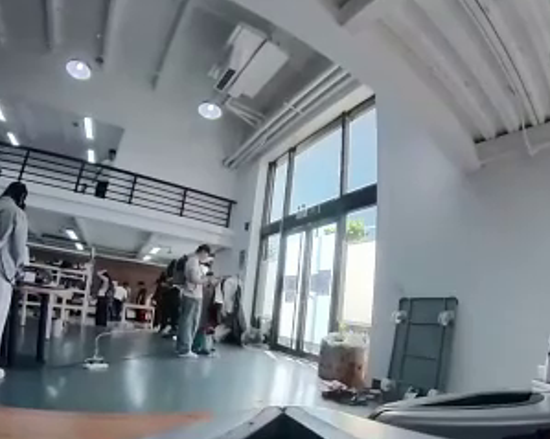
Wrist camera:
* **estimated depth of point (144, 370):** 105.2 inches.
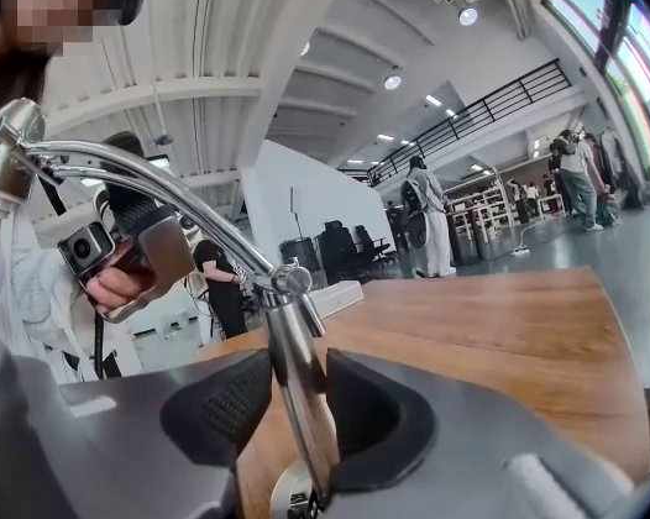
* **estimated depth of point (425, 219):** 85.4 inches.
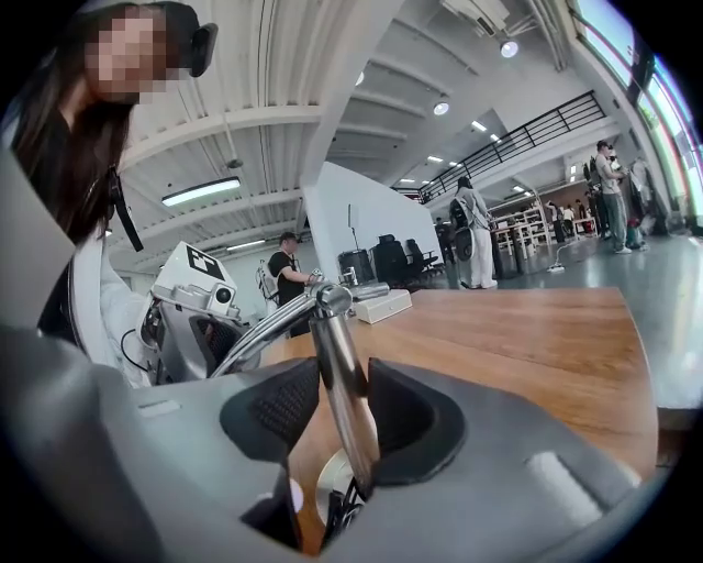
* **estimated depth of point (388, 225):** 162.3 inches.
